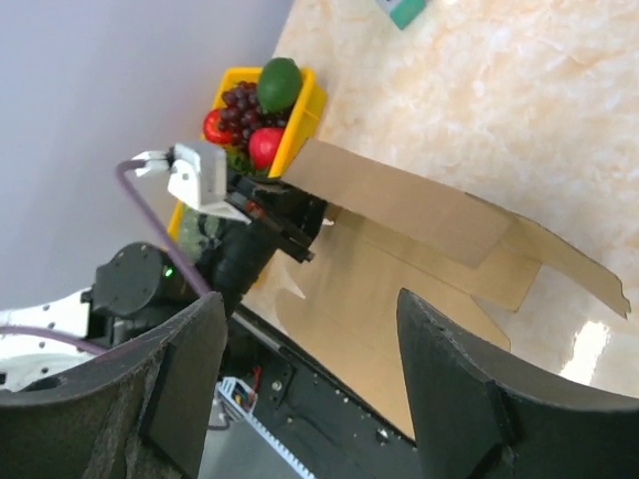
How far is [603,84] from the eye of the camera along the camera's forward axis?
452 mm

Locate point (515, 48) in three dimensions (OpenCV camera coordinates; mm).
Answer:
(240, -234, 523)

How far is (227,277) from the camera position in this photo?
1.237 ft

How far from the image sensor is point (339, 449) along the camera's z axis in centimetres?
55.1

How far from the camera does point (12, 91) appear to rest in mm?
636

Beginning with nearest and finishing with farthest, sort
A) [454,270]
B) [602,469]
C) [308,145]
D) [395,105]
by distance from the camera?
1. [602,469]
2. [454,270]
3. [308,145]
4. [395,105]

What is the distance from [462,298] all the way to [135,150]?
652 millimetres

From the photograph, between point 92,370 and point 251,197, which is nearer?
point 92,370

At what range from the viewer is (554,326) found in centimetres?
43.1

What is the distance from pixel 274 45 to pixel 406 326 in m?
0.898

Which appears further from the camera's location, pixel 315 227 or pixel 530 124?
pixel 530 124

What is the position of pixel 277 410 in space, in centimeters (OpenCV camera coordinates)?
(-6.1, 24.9, 63.1)

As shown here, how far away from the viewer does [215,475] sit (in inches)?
27.01

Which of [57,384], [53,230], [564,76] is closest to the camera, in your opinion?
[57,384]

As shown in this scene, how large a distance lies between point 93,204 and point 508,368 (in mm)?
811

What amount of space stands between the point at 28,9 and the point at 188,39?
0.812ft

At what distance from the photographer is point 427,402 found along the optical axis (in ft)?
0.354

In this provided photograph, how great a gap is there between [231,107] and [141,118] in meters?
0.191

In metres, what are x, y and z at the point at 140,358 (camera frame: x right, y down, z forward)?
(-0.036, 0.024, 0.087)

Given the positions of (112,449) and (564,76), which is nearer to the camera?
(112,449)

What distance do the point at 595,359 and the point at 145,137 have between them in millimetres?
756

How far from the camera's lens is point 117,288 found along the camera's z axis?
0.321 metres

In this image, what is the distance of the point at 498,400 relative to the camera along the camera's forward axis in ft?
0.223
